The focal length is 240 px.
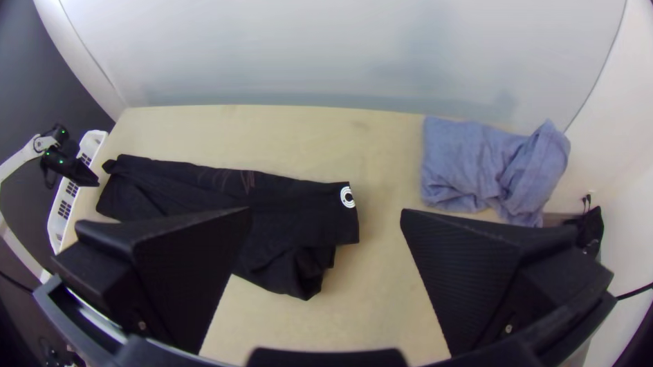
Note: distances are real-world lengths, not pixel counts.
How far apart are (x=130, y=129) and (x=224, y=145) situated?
0.458 metres

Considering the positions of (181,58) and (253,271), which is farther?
(181,58)

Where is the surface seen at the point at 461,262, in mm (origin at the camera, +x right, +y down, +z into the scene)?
(42, 26, 63)

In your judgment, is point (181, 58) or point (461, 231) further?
point (181, 58)

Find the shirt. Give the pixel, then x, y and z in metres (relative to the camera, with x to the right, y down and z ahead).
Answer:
(293, 210), at (-0.044, 0.037, 0.318)

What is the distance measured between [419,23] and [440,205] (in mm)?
331

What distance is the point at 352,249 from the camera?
32.3 cm

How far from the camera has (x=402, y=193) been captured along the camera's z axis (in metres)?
0.346

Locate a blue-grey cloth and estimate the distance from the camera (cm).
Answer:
(472, 161), 29.5 cm

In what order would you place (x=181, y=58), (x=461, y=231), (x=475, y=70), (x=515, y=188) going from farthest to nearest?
(x=181, y=58) > (x=475, y=70) > (x=515, y=188) > (x=461, y=231)

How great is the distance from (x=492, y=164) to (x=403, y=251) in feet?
0.599

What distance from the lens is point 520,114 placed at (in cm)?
44.5

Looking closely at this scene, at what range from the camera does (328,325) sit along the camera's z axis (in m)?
0.280

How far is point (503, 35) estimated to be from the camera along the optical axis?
0.967 ft

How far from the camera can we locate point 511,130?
501mm

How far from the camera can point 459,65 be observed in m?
0.397

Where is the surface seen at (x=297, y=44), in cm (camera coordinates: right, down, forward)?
(-6.6, -30.2, 45.4)

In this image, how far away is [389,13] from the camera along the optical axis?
1.124 feet

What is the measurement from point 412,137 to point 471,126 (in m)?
0.106
